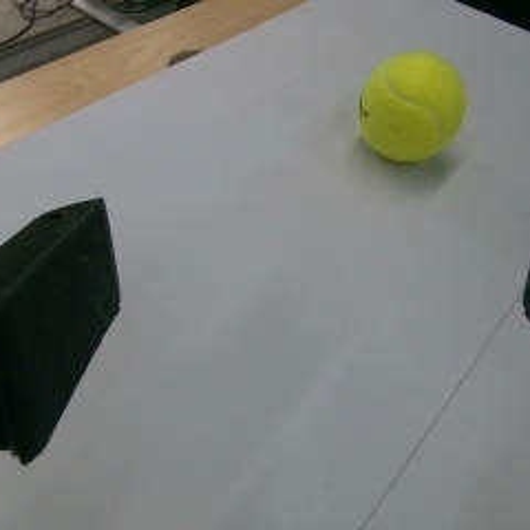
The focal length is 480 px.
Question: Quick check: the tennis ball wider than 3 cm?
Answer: yep

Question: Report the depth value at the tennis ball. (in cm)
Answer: about 27.6 cm

